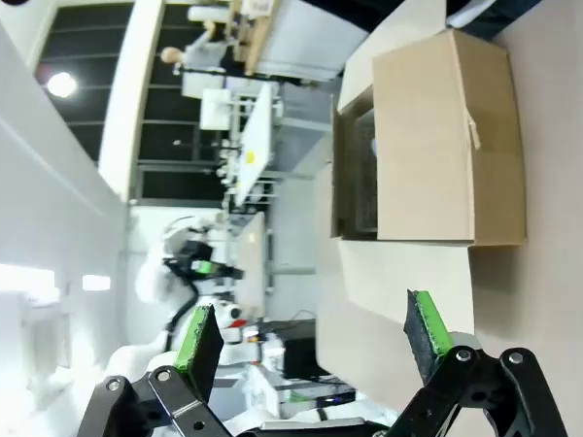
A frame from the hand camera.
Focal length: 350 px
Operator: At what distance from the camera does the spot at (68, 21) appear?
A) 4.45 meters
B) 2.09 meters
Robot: A
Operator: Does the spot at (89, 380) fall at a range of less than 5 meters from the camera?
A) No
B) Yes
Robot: B
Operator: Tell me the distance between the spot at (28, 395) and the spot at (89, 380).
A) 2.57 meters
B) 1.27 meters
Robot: B
